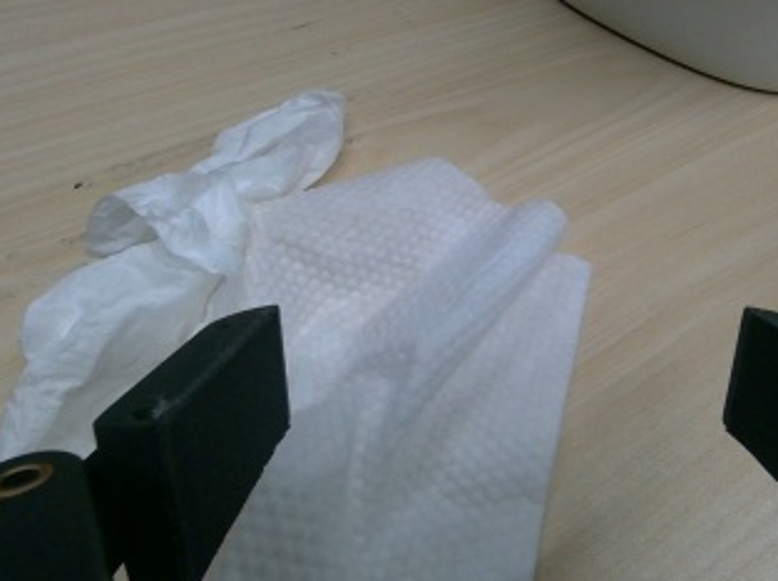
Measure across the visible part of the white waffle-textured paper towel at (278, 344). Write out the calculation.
Actual size: about 12.9 cm
Opposite edges: (38, 301), (563, 397)
Apparent size = sqrt((563 - 38)^2 + (397 - 301)^2) = 534 px
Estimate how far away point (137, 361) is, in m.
0.128
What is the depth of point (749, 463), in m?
0.143
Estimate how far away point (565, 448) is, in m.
0.142
